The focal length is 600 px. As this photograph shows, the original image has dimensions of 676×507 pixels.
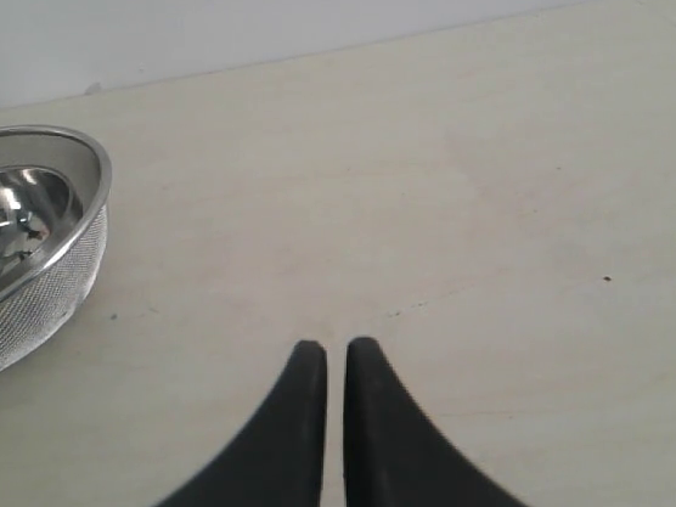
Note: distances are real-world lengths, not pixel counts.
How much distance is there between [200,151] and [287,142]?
7.7 centimetres

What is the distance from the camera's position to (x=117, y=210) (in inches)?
18.12

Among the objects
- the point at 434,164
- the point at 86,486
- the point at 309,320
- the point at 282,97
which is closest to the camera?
the point at 86,486

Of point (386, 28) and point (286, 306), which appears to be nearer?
point (286, 306)

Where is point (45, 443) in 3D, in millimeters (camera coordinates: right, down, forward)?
(-146, 94, 307)

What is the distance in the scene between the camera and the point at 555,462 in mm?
259

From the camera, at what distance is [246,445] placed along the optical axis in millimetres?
80

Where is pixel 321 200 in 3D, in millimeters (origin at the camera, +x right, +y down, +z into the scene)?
(-12, -39, 431)

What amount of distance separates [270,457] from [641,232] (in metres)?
0.338

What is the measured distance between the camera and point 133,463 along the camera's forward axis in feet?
0.951

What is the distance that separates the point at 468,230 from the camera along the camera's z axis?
381mm

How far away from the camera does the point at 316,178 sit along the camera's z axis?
454 millimetres

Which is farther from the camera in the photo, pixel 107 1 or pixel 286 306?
pixel 107 1

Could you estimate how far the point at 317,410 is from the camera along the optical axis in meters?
0.091

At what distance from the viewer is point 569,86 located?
1.647 ft

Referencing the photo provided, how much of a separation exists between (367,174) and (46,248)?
22.7 cm

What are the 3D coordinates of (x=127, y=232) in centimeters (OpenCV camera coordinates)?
(-15.3, -1.5, 43.6)

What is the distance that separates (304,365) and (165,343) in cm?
26.0

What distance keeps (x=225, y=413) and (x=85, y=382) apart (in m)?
0.087

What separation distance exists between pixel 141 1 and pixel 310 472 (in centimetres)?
60.1

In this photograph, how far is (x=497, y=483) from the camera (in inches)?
10.08

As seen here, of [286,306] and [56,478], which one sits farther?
[286,306]

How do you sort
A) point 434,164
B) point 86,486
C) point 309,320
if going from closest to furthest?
point 86,486 → point 309,320 → point 434,164
